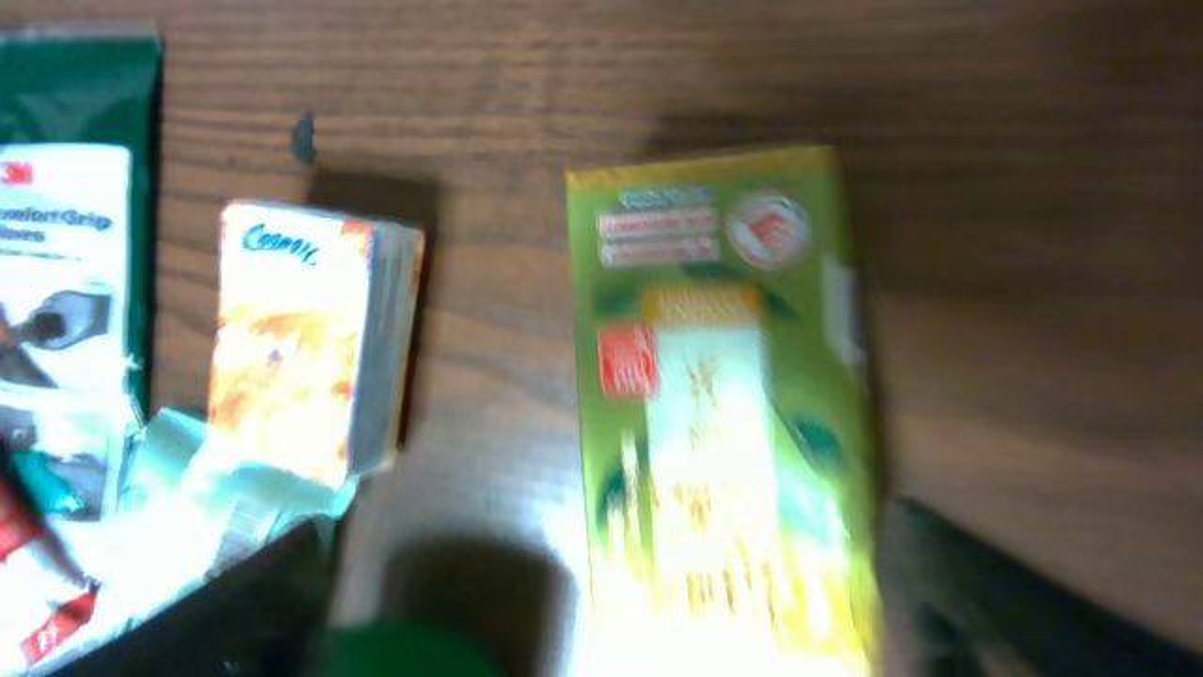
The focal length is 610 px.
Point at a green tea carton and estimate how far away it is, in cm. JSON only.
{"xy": [720, 354], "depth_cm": 12.5}
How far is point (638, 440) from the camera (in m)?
0.131
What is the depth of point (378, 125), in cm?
18.9
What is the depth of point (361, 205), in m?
0.193
